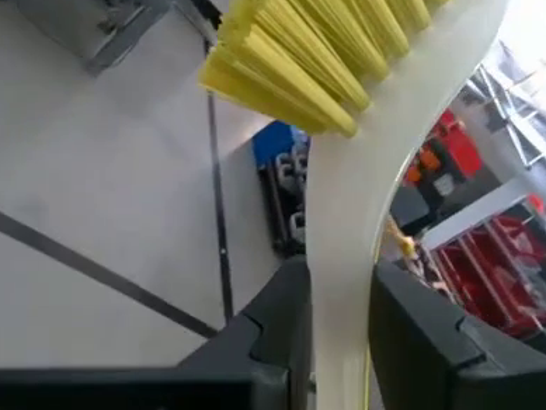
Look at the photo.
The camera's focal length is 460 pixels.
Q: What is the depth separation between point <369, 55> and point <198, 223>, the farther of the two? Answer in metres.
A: 2.35 meters
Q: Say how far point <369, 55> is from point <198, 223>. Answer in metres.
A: 2.39 meters
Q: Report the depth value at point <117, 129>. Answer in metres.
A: 2.31 meters
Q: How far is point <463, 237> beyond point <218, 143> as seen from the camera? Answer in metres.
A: 1.34 meters
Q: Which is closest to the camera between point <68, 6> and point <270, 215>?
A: point <68, 6>
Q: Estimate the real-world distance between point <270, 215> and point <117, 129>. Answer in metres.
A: 1.33 meters
